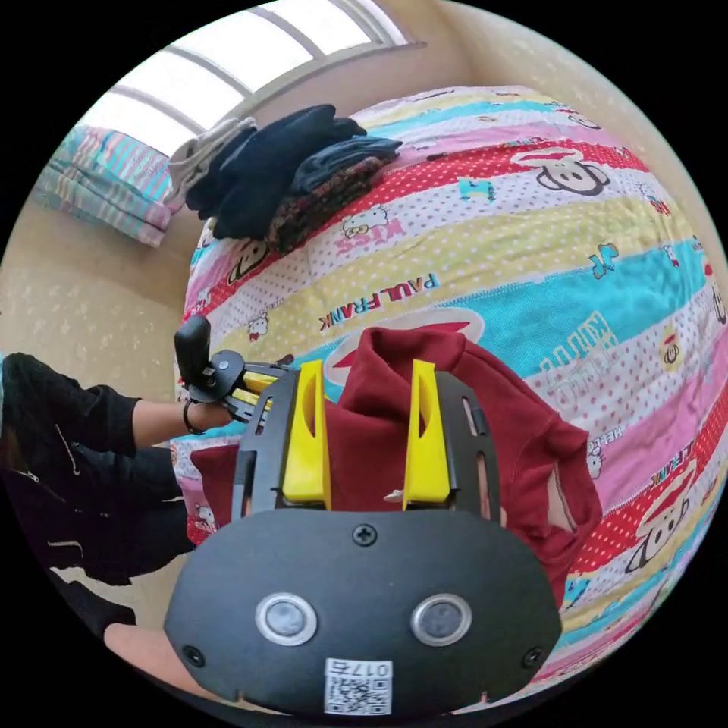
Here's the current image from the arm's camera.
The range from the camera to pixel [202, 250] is 0.580 m.
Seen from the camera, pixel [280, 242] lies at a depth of 0.361 m.
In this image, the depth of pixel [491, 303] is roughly 0.213 m.
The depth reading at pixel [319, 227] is 0.340 m.
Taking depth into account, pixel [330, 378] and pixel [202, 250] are 0.784 m apart.
